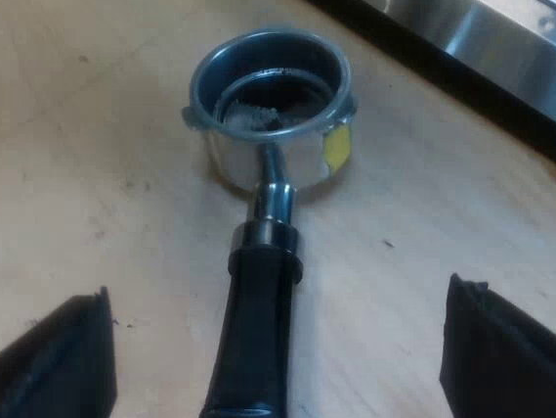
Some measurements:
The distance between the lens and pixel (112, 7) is 30 cm.
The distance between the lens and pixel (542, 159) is 26 cm.
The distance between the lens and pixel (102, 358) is 10 cm.
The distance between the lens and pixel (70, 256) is 22 cm.
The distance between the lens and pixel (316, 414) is 20 cm.
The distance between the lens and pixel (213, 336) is 21 cm.
